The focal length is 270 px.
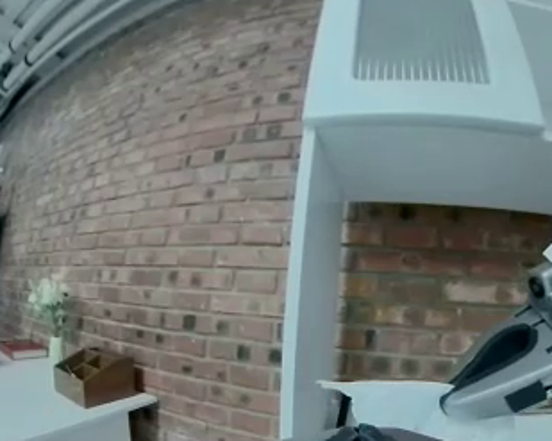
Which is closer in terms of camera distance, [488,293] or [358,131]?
[358,131]

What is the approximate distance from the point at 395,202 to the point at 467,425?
1.661 ft

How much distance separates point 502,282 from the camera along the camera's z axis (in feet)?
1.40

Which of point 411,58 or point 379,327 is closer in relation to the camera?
point 411,58

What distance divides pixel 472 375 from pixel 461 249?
42.5cm

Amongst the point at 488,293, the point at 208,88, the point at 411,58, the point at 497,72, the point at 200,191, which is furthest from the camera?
the point at 208,88

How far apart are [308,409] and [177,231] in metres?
0.62

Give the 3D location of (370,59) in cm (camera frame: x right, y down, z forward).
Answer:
(11.5, -22.5, 34.6)

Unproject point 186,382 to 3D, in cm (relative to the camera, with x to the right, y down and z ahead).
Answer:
(-25.9, 41.2, 64.2)

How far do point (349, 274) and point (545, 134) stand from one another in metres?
0.44

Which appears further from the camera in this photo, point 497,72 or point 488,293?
point 488,293

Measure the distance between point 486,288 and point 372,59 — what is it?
0.48 m

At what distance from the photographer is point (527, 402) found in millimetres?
95

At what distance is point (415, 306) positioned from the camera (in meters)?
0.49

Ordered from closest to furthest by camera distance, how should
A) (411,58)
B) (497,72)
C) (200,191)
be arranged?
(497,72), (411,58), (200,191)

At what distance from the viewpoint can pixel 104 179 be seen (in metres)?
1.02

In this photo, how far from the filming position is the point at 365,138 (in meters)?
0.35

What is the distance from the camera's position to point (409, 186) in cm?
44.7

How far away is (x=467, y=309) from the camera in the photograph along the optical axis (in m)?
0.44

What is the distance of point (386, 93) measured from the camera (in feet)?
1.02

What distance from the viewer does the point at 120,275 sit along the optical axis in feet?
2.76

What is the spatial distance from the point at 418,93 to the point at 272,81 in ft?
2.05

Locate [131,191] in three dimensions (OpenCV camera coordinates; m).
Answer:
(-0.486, -0.110, 0.927)
